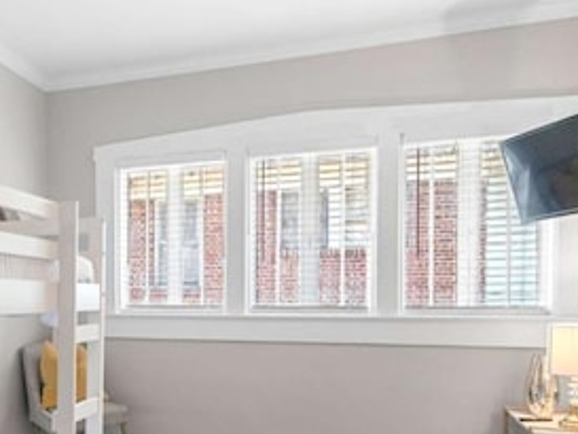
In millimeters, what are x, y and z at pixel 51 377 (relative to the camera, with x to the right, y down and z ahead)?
(-1247, 856, 2955)

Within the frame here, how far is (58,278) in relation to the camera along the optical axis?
1.89 m

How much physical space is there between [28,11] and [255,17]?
1.15 m

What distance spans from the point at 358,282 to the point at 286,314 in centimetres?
43

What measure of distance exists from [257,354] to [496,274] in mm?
1307

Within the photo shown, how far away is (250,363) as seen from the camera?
3.48m

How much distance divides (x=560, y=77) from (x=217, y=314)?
2.12 meters

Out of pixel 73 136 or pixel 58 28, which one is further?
pixel 73 136

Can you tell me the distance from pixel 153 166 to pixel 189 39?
0.81 metres

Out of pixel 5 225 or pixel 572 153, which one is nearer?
pixel 5 225

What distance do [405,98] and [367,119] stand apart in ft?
0.71

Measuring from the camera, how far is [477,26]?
3435 mm

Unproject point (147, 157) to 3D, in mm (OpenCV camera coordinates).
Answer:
(-890, -370, 3645)

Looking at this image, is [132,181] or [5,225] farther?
[132,181]

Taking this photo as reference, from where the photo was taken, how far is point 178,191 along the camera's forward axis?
145 inches

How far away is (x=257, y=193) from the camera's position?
3.63m

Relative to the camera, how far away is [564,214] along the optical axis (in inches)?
120

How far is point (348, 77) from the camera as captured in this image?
11.6 ft

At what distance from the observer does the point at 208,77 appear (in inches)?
144

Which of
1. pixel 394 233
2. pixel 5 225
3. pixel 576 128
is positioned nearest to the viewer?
pixel 5 225

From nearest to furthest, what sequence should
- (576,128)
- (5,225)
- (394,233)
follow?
(5,225) < (576,128) < (394,233)

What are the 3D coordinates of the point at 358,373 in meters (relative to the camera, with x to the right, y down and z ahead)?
(0.34, 0.85, 3.42)

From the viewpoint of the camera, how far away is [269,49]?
3.58 meters
